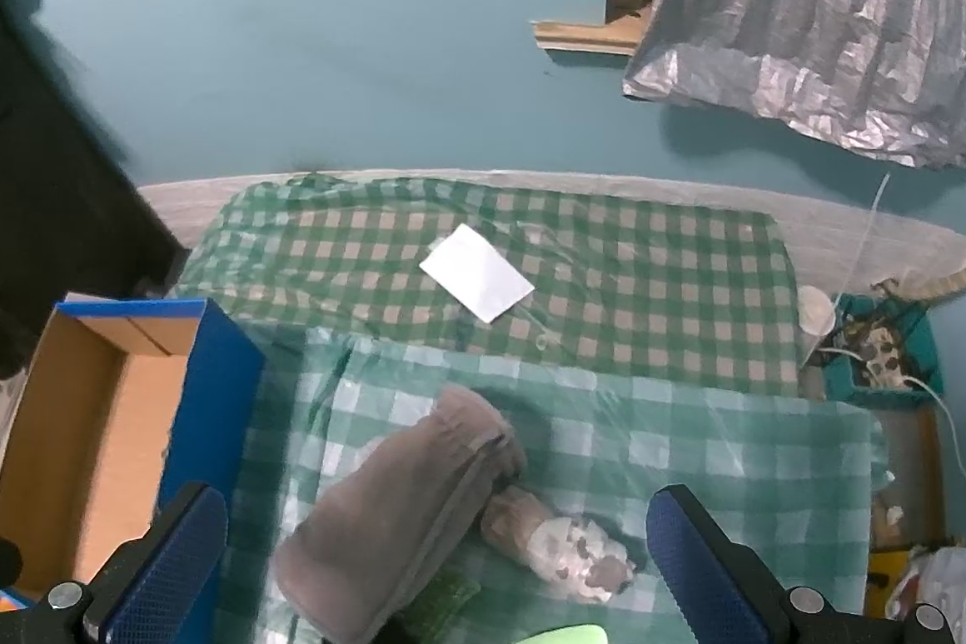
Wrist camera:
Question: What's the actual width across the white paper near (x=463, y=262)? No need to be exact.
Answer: ~12cm

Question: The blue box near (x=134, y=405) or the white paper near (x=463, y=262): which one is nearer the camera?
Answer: the blue box

